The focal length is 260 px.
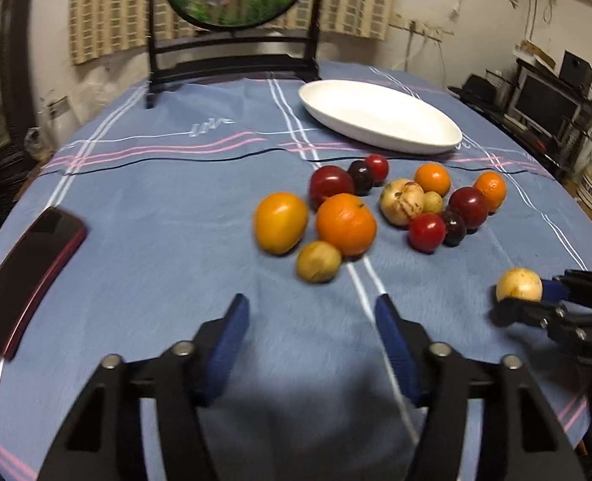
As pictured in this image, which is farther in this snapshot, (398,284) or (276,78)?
(276,78)

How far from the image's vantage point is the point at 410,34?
917 millimetres

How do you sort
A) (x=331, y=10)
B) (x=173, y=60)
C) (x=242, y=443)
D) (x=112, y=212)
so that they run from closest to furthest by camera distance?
(x=242, y=443)
(x=112, y=212)
(x=331, y=10)
(x=173, y=60)

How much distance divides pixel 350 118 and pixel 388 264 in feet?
0.856

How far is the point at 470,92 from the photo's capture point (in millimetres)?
967

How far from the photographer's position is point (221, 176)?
24.2 centimetres

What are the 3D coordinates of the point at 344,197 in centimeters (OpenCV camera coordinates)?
(3.3, -3.0, 17.6)

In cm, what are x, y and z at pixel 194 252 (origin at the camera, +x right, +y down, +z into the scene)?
(-7.3, 0.9, 17.9)

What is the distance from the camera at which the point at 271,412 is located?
0.363 ft

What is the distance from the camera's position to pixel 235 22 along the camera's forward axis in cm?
37.7

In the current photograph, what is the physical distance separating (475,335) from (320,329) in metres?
0.111

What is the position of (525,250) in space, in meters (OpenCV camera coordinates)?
(0.245, 0.014, 0.199)

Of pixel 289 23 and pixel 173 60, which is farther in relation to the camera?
pixel 173 60

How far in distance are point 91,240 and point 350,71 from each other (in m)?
0.660

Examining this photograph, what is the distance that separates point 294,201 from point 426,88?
24.78 inches

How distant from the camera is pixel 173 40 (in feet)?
2.481

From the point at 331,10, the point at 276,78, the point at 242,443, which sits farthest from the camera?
the point at 331,10

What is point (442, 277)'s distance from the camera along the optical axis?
0.175 meters

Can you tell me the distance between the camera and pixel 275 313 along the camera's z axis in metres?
0.151

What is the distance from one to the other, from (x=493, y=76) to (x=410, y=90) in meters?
1.175

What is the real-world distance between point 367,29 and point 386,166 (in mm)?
1038

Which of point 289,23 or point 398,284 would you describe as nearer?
point 398,284

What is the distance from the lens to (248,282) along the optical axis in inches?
6.50
